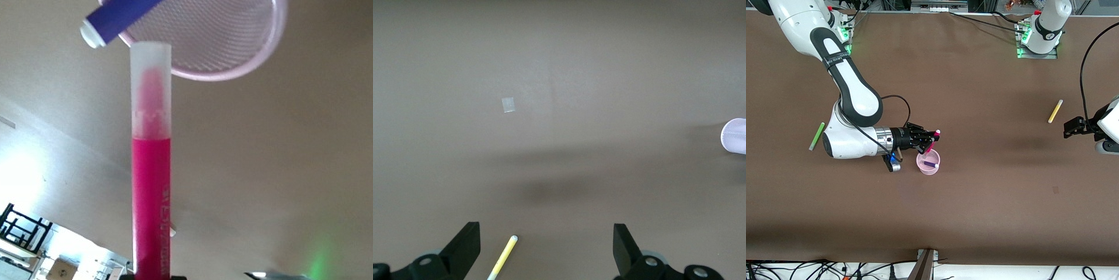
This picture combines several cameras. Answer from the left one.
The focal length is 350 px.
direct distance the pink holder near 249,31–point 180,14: 4.1 cm
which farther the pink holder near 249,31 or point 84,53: point 84,53
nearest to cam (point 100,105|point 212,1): point 212,1
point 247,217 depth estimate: 57.6 cm
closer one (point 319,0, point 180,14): point 180,14
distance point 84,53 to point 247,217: 36.1 cm
